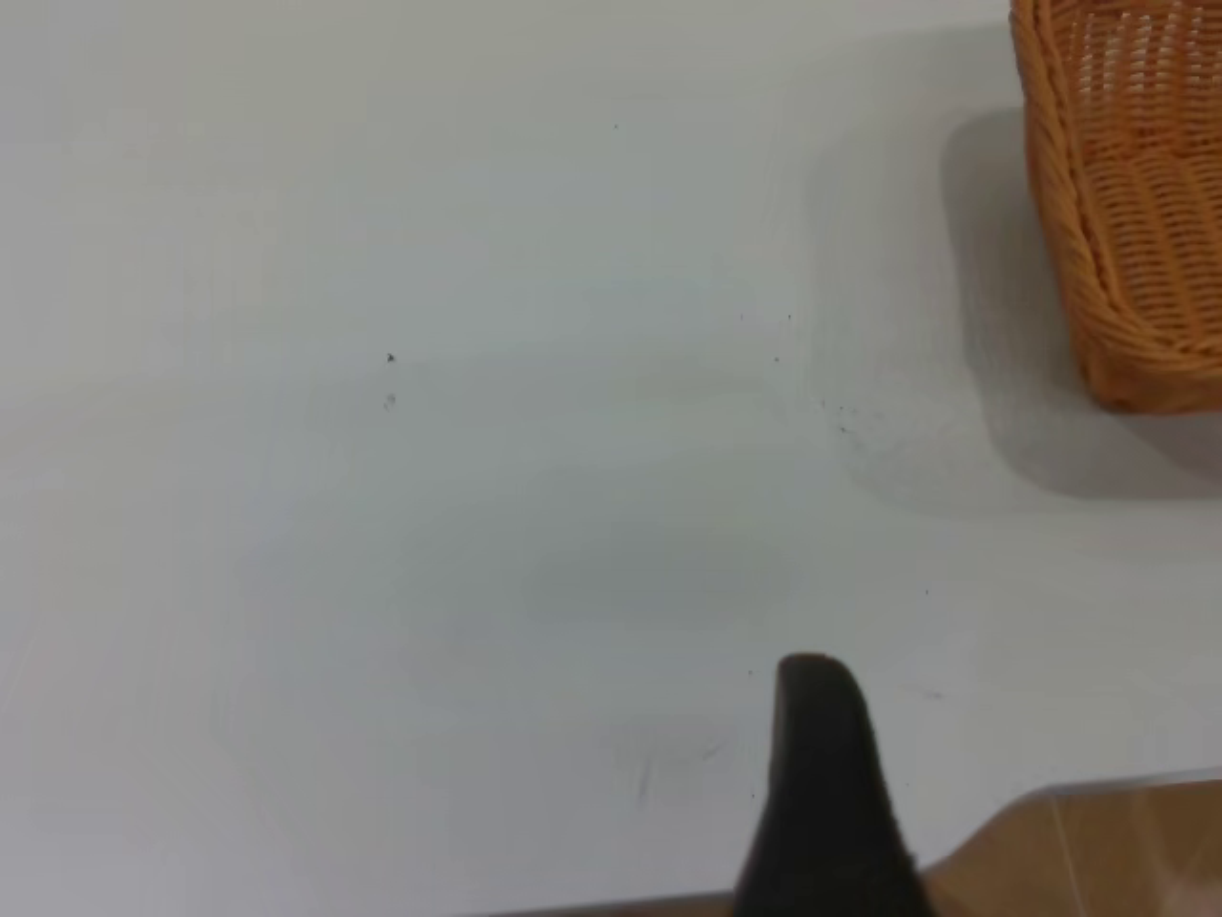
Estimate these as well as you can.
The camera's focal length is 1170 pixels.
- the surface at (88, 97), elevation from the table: 0 millimetres
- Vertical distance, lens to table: 427 millimetres
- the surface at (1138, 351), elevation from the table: 94 millimetres
